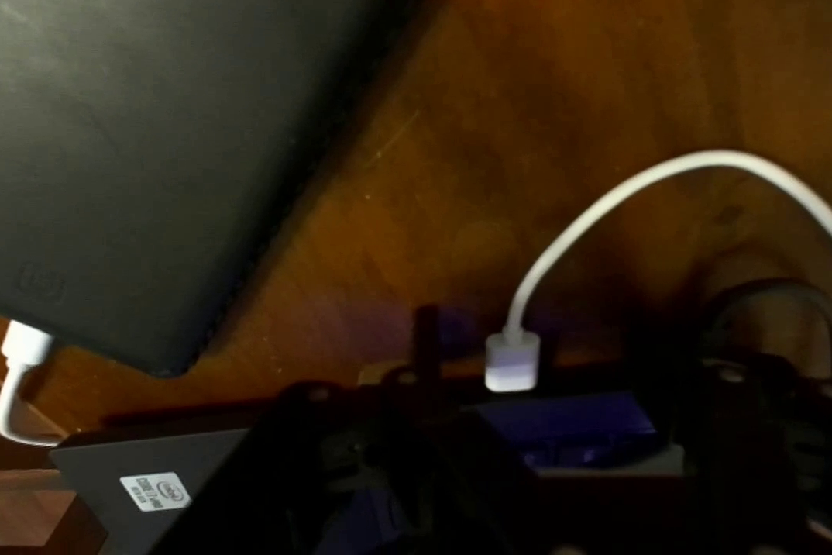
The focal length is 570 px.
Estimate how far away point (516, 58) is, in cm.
12.2
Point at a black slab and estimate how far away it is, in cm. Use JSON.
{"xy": [101, 168], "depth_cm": 12.0}
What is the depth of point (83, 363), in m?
0.165
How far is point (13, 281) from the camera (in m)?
0.135
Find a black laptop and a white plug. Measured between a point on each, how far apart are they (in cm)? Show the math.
Black laptop: pixel (162, 446), depth ≈ 16.8 cm
White plug: pixel (513, 362), depth ≈ 15.6 cm
Gap in the image plane ≈ 10.6 cm
Depth gap = 16.8 − 15.6 = 1.2 cm
Straight-line distance = √(gap in the image plane² + depth gap²) = √(10.6² + 1.2²) = 10.7 cm
